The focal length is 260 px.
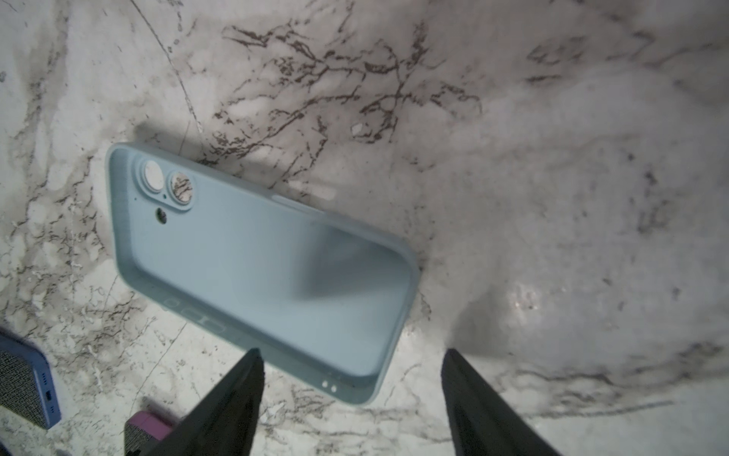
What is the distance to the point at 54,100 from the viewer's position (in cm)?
13.6

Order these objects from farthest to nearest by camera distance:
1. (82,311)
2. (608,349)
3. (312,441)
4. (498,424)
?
(82,311)
(312,441)
(608,349)
(498,424)

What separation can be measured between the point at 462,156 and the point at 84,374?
0.954 feet

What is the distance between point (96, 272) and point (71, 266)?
0.081ft

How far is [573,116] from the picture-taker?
75mm

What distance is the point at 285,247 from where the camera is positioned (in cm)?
11.4

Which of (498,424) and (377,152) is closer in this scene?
(498,424)

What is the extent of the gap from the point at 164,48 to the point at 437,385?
0.586 feet

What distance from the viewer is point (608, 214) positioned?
7.8cm

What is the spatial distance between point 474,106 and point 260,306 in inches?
4.76

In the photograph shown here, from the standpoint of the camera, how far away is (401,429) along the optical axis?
4.61 inches

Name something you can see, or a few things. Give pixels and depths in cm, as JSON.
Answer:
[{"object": "light blue phone case", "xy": [268, 268], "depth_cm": 11.9}]

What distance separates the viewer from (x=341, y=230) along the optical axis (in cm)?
10.4

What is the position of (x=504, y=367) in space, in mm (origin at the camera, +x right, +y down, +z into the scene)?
(57, 53, 97)

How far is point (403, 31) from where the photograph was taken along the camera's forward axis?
83 mm

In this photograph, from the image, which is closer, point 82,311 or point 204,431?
point 204,431

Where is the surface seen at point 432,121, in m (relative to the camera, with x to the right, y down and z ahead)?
(0.026, -0.031, 0.086)

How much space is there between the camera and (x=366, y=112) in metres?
0.092
